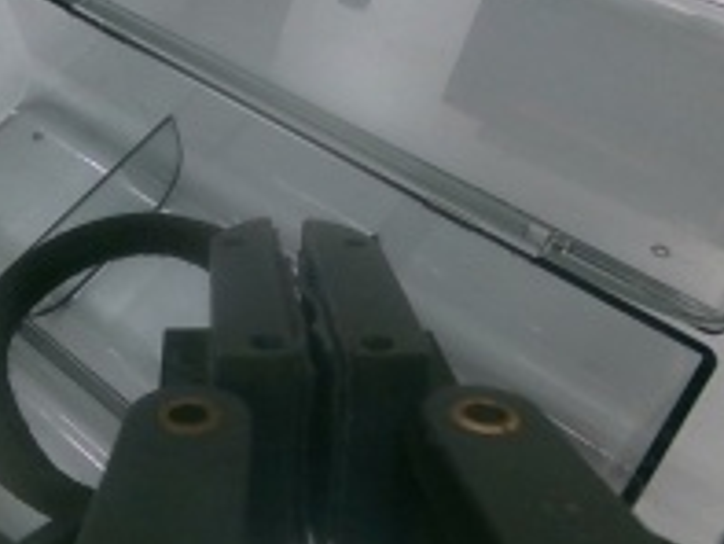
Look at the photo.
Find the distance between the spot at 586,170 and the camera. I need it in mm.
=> 207 millimetres.
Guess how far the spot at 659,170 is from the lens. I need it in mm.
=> 207 millimetres.
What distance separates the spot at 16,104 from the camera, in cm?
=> 21.5 centimetres.
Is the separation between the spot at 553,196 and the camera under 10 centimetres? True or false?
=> False.
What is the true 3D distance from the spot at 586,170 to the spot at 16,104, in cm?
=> 15.4 centimetres.
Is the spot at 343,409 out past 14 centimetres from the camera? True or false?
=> False.
